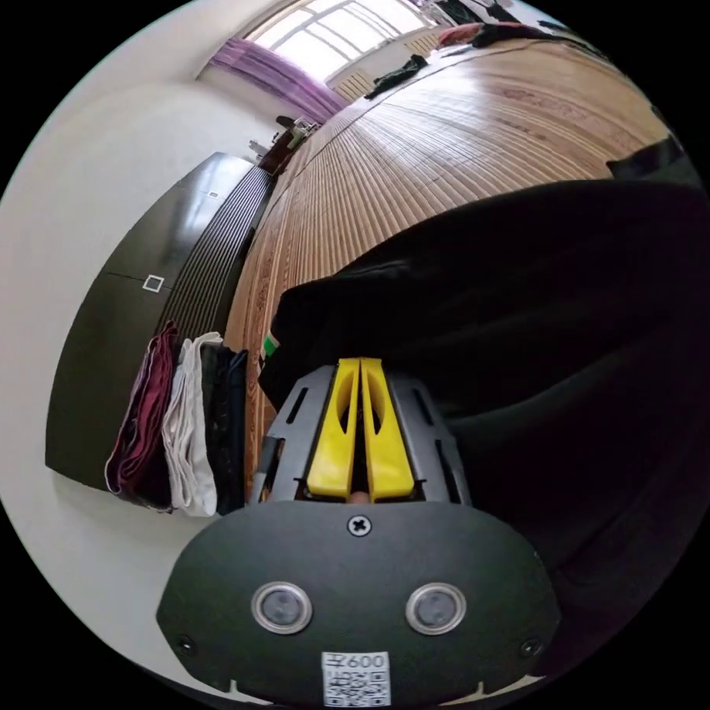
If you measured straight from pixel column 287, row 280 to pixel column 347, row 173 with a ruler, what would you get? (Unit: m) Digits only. 0.250
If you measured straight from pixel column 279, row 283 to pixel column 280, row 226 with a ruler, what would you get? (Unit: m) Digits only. 0.253
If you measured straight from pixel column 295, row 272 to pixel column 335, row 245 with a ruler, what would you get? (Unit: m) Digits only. 0.099
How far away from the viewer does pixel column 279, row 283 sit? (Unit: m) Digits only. 0.381
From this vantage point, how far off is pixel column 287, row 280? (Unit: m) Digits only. 0.360
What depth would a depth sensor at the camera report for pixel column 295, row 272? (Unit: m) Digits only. 0.344
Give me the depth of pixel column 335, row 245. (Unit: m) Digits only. 0.278
